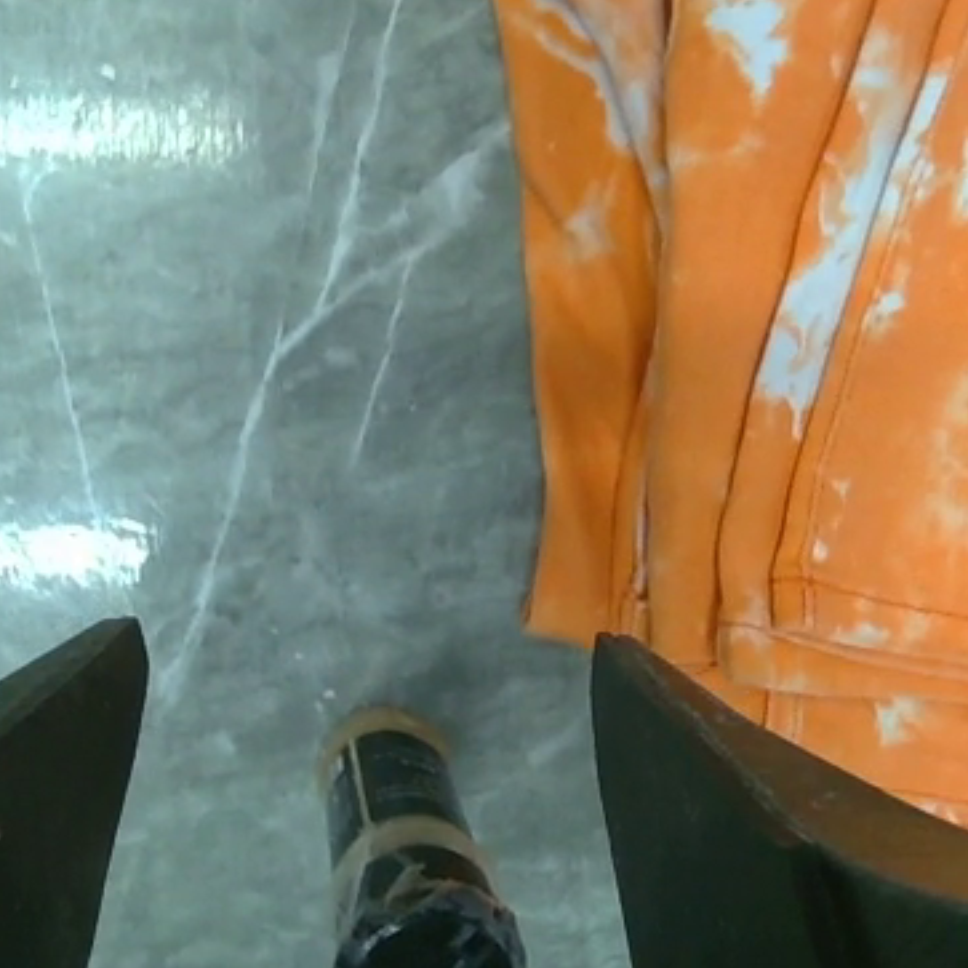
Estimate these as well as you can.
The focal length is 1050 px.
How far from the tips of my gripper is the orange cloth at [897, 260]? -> Close to 19.8 cm.
